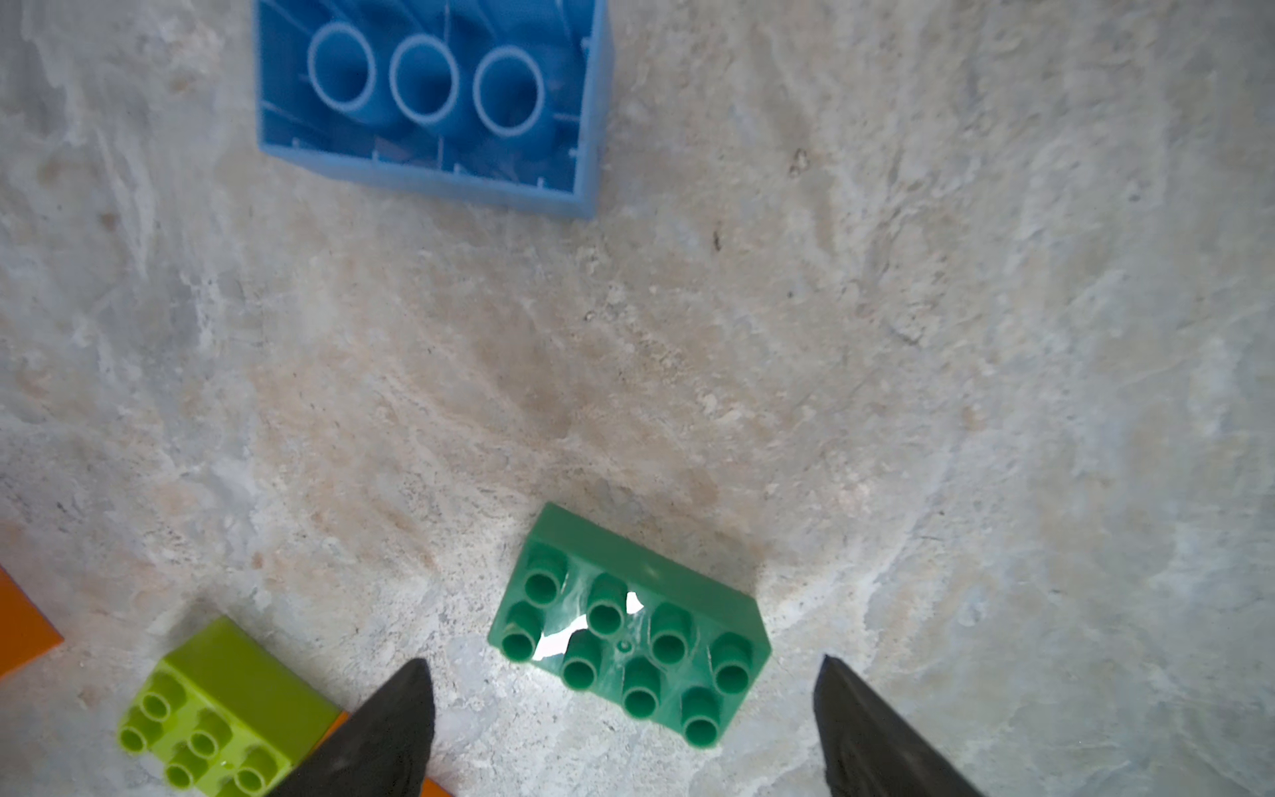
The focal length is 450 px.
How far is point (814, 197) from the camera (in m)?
0.101
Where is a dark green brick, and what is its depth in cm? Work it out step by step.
Position in the image: (628, 635)
Endpoints: (514, 573), (752, 686)
Size in the image = √((752 − 514)² + (686 − 573)²) = 263 px
Actual size ≈ 6.1 cm
Distance = focal length × actual size / size in the image = 450 × 6.1 / 263 = 10.4 cm
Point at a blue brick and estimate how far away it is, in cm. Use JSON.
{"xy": [427, 103], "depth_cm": 8.9}
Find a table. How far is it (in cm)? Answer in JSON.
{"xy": [967, 345], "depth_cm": 10.5}
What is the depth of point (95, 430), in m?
0.136
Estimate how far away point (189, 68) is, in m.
0.110
